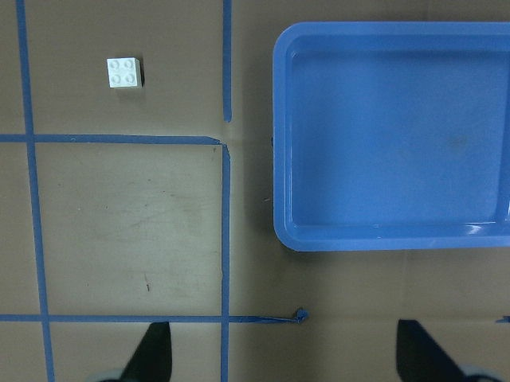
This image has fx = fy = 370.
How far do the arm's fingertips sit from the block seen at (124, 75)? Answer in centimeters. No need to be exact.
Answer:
35
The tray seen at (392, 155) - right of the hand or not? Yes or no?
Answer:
Yes.
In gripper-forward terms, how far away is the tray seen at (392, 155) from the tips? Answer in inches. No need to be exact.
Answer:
11
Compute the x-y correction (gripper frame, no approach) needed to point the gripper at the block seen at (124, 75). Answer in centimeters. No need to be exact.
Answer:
16 left; 16 up
